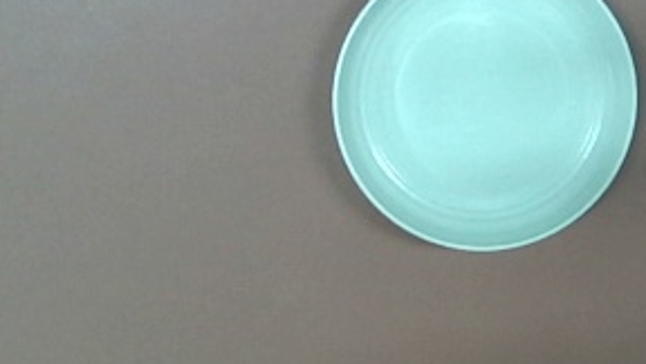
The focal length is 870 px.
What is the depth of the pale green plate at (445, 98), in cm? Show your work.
Physical size ≈ 18.0 cm
Endpoints: (335, 98), (635, 98)
Size in the image = 635 - 335 = 300 px
Distance from the camera = focal length × physical size / size in the image = 870 × 18.0 / 300 = 52.2 cm
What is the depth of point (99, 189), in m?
0.546
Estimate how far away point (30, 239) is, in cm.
55.1
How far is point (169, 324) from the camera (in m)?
0.559
